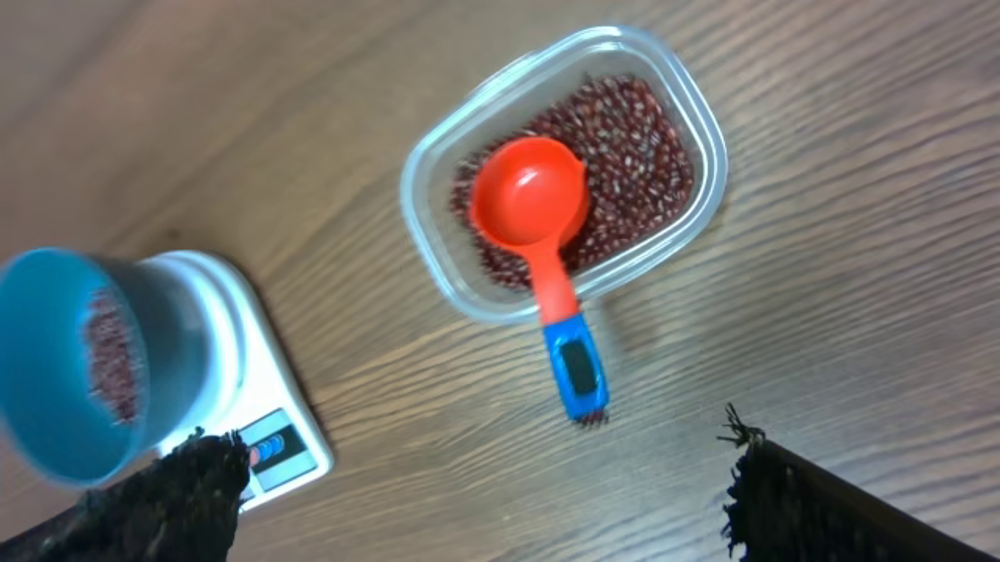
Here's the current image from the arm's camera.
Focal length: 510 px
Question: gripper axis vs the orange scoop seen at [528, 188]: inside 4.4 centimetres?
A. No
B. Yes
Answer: B.

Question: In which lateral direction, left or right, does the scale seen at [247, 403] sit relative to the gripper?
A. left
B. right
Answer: A.

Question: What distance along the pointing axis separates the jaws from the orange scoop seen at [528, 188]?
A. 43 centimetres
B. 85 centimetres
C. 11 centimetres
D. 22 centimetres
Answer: D.

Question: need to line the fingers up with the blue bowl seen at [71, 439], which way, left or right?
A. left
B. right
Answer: A.

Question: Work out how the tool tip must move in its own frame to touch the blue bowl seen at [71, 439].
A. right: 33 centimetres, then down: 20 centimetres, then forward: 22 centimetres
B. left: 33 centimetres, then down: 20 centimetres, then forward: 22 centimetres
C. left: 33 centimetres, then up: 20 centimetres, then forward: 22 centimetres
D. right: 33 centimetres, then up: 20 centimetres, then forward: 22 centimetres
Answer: B.

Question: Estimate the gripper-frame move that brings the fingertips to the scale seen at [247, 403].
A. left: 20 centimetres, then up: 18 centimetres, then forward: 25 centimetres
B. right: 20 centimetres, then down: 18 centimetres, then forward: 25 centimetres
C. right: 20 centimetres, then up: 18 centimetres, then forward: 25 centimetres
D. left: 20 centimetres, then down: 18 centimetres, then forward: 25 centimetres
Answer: D.

